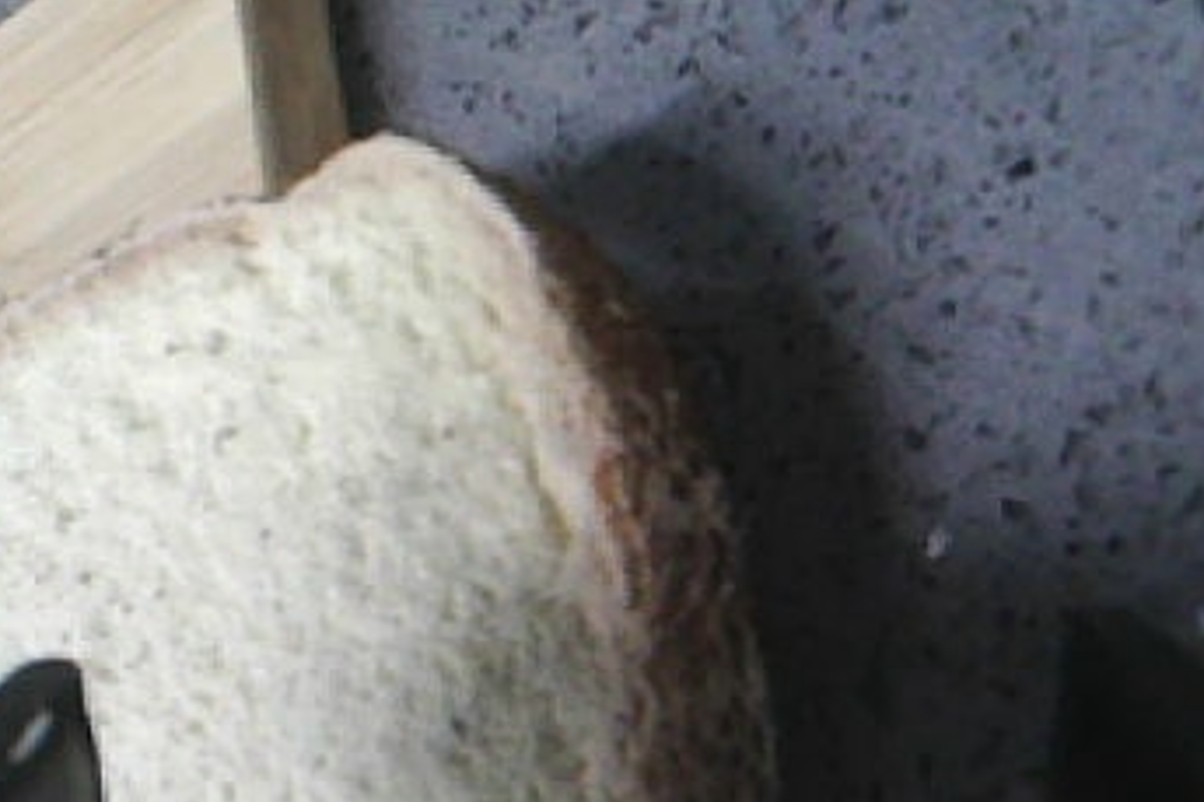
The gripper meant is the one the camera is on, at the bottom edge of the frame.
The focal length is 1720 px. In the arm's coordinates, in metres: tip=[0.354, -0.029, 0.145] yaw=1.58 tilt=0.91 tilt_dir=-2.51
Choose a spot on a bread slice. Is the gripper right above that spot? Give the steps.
Bread slice: pixel (337, 471)
Spot straight below the gripper: (780, 779)
Offset right in the image ≈ -0.039 m
Offset up in the image ≈ 0.029 m
Image right, in the arm's axes = (cos(yaw), sin(yaw)) = (cos(1.58), sin(1.58)) = (-0.009, 1.000)
Image up, in the arm's axes = (-sin(yaw), cos(yaw)) = (-1.000, -0.009)
Move = offset right × image right + offset up × image up = -0.039 × (-0.009, 1.000) + 0.029 × (-1.000, -0.009) = (-0.029, -0.039) m
Goal = tip + move = (0.354, -0.029) + (-0.029, -0.039) = (0.325, -0.068) m
Length of the move = √((-0.029)² + (-0.039)²) = 0.049 m
Lined up (within 0.02 m)? 0.049 ≥ 0.02, so no
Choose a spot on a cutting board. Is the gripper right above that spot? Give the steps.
Cutting board: pixel (159, 85)
Spot straight below the gripper: (780, 779)
Offset right in the image ≈ -0.088 m
Offset up in the image ≈ 0.090 m
Image right, in the arm's axes = (cos(yaw), sin(yaw)) = (cos(1.58), sin(1.58)) = (-0.009, 1.000)
Image up, in the arm's axes = (-sin(yaw), cos(yaw)) = (-1.000, -0.009)
Move = offset right × image right + offset up × image up = -0.088 × (-0.009, 1.000) + 0.090 × (-1.000, -0.009) = (-0.089, -0.089) m
Goal = tip + move = (0.354, -0.029) + (-0.089, -0.089) = (0.265, -0.118) m
Length of the move = √((-0.089)² + (-0.089)²) = 0.126 m
Lined up (within 0.02 m)? 0.126 ≥ 0.02, so no
